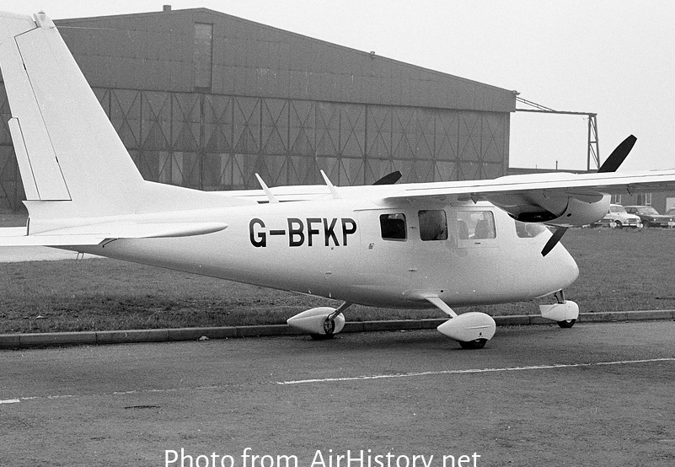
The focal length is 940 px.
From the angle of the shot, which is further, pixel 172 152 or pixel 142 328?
pixel 172 152

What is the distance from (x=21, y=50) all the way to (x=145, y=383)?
4704 mm

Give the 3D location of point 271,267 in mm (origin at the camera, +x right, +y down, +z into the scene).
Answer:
(-893, 463, 12805)

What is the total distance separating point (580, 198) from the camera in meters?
13.5

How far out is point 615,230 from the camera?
56030 millimetres

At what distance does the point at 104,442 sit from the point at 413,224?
7.57m

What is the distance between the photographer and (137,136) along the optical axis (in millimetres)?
52566

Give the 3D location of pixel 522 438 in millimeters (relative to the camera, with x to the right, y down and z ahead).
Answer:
(1509, 1670, 7706)

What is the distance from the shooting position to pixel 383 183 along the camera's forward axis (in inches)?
722

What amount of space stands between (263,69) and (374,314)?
39.2 metres

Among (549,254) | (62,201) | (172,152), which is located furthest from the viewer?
(172,152)

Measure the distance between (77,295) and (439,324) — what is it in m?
6.58

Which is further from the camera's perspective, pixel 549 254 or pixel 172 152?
pixel 172 152

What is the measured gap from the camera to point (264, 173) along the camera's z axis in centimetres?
5464

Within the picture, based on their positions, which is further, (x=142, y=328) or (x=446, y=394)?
(x=142, y=328)

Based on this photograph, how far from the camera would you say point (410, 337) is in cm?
1466

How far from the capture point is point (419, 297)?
1396 cm

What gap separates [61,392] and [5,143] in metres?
45.8

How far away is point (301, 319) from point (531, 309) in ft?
18.4

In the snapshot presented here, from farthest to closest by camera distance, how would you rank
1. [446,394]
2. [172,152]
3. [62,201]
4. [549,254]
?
[172,152], [549,254], [62,201], [446,394]

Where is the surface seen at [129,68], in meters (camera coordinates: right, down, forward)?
(-11.42, -9.04, 51.67)

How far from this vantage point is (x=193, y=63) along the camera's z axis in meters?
52.7

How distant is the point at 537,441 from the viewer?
7634 mm
